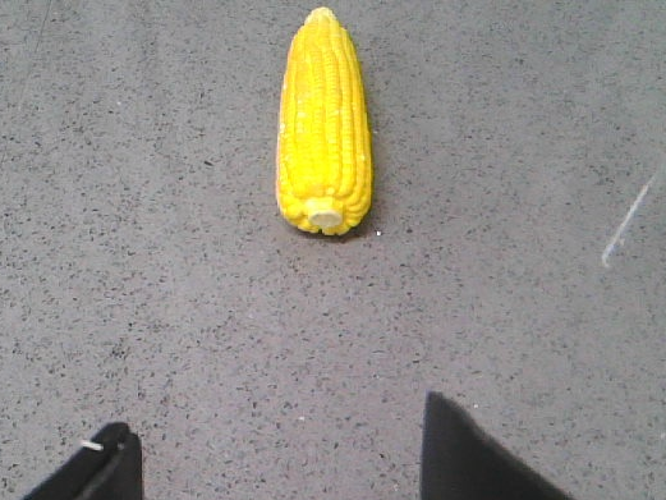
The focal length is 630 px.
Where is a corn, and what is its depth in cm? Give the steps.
Pixel: (324, 137)
Opposite edges: (280, 121), (367, 121)
Size in pixels = 367 - 280 = 87 px
Physical size ≈ 4.8 cm
Distance from the camera = focal length · physical size / size in pixels = 630 · 4.8 / 87 = 34.8 cm
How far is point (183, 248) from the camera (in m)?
0.342
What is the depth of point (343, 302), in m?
0.323
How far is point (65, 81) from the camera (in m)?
0.421
